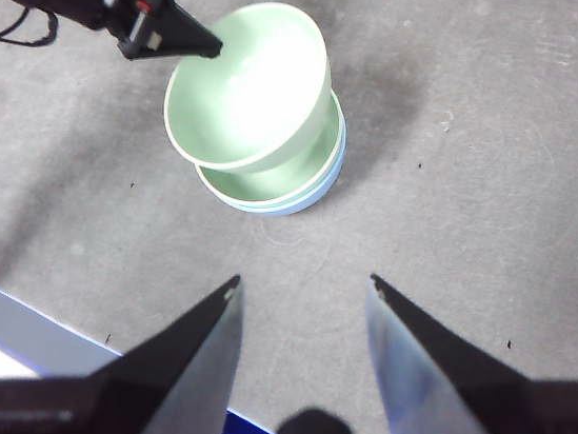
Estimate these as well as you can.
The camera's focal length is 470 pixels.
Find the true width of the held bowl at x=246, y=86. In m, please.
0.126 m
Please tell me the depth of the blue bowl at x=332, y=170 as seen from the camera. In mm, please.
393 mm
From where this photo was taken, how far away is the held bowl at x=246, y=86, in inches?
15.7 in
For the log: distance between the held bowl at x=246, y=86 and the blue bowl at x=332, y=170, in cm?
10.1 cm
